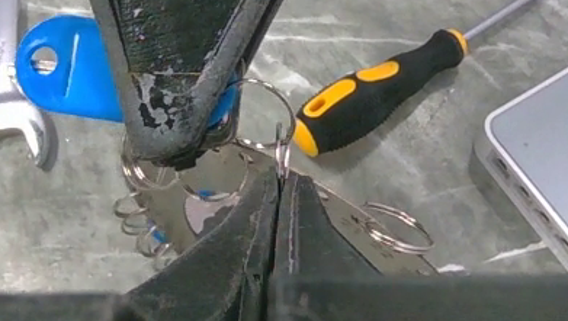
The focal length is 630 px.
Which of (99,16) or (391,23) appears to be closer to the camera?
(99,16)

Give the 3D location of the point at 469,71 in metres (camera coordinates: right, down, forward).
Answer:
(0.099, -0.047, 0.330)

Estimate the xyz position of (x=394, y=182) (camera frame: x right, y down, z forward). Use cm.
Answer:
(5.4, 1.0, 30.6)

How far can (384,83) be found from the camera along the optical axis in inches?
11.78

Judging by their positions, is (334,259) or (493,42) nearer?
(334,259)

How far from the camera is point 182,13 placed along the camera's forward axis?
0.132m

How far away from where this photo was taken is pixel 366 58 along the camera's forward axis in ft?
1.098

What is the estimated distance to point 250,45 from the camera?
0.460 ft

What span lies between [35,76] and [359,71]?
7.46 inches

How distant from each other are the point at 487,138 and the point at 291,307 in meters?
0.275

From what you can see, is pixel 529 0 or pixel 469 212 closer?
pixel 469 212

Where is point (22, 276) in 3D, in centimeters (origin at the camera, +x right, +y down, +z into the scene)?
(-11.7, 5.2, 29.2)

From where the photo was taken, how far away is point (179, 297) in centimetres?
8.1

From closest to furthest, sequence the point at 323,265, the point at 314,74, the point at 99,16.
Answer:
1. the point at 323,265
2. the point at 99,16
3. the point at 314,74

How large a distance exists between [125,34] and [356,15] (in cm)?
23.3

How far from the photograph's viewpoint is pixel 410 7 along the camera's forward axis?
347 mm

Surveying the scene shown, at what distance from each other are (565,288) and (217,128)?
11.1 cm

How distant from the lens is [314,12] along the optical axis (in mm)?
347

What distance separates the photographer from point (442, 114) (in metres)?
0.321

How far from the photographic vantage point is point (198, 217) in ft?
0.554

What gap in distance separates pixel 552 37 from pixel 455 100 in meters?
0.072

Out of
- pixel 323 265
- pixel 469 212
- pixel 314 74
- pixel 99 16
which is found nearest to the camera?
pixel 323 265

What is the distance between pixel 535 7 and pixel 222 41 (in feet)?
0.895
